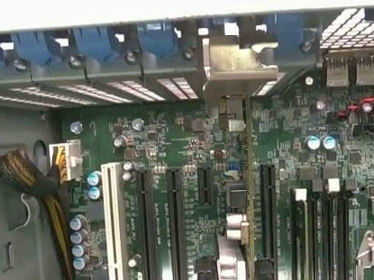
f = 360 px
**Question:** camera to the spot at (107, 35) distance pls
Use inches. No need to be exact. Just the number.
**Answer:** 5

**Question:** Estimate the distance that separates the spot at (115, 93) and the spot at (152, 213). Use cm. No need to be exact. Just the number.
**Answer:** 9

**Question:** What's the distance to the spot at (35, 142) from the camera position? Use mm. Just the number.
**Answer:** 228

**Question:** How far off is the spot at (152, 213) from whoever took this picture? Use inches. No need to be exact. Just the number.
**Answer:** 9

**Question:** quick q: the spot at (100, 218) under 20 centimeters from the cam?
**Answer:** no

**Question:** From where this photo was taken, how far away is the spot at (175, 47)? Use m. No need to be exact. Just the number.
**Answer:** 0.12

